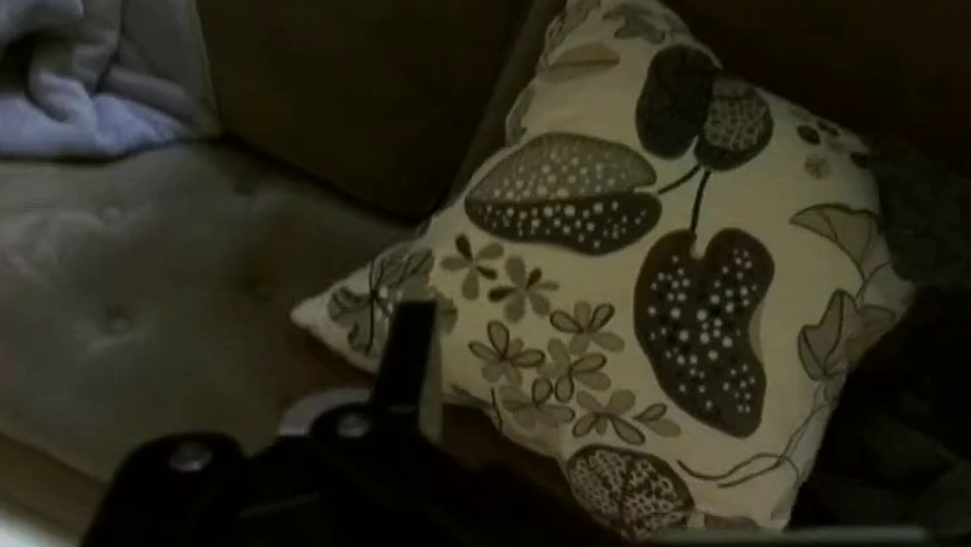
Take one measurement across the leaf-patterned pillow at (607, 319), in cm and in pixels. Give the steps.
Physical span ≈ 32.9 cm
Opposite edges: (521, 443), (766, 92)
Span in pixels = √((766 - 521)² + (443 - 92)²) = 428 px
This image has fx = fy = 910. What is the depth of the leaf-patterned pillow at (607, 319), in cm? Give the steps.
Depth = focal length · physical span / span in pixels = 910 · 32.9 / 428 = 70.0 cm
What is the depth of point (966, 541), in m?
0.665
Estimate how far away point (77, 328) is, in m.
0.746
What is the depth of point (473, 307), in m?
0.667
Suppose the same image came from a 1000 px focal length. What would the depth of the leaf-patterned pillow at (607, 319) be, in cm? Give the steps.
Depth = focal length · physical span / span in pixels = 1000 · 32.9 / 428 = 76.9 cm
